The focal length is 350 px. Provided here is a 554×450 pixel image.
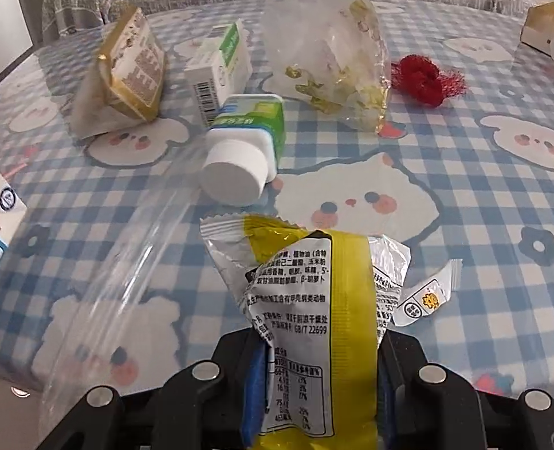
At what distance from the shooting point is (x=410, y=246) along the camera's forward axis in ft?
0.605

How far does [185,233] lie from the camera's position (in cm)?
20.7

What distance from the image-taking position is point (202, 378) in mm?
74

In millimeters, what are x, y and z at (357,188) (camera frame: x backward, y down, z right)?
(-216, -23, 50)

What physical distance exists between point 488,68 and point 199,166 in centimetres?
32.9

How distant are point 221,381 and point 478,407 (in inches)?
2.22

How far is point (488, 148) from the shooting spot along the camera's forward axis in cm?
23.1

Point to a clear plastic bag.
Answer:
[337, 58]

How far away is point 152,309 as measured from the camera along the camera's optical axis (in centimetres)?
17.7

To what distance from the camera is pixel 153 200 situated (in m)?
0.228

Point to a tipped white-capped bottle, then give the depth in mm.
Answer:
(245, 145), 193 mm

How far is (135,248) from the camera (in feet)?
0.667

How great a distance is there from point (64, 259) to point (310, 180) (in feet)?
0.568

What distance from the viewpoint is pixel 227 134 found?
197mm

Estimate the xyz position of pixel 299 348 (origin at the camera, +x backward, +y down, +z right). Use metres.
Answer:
(-0.093, 0.034, 0.006)

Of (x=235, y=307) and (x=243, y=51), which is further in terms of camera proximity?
(x=243, y=51)

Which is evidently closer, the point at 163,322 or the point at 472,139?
the point at 163,322

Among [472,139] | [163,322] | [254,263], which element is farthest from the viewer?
[472,139]

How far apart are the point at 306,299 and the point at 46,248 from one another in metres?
0.207

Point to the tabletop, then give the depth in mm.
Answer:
(514,202), 195 mm
